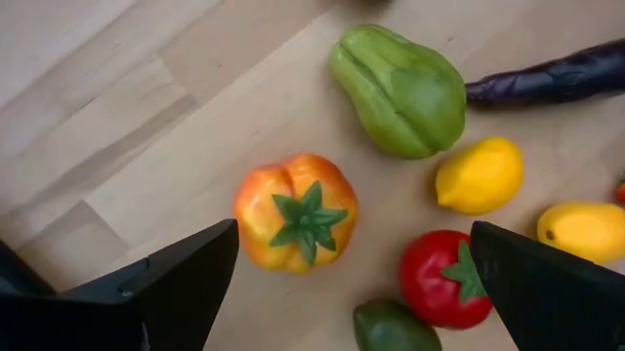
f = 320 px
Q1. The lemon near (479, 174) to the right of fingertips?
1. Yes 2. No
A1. 1.

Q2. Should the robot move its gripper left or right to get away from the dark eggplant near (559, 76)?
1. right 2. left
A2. 2.

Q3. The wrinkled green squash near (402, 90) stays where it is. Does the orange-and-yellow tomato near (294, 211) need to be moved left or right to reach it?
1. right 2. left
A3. 1.

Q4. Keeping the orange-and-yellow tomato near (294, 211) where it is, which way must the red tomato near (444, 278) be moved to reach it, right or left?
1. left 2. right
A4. 1.

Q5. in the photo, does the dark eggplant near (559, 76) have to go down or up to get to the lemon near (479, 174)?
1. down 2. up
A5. 1.

